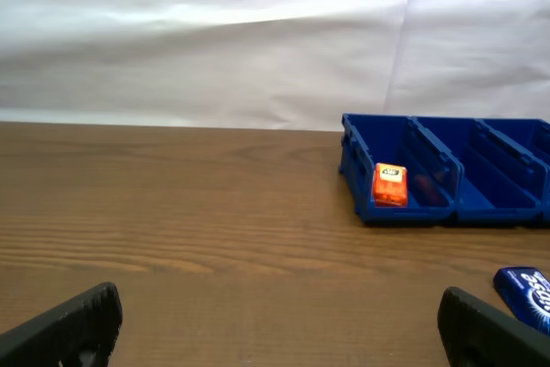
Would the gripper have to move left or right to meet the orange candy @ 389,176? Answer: right
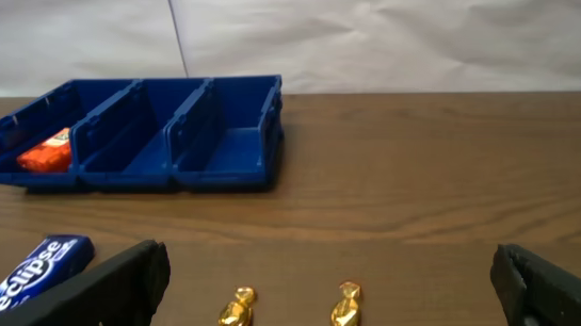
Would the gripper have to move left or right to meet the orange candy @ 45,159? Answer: left
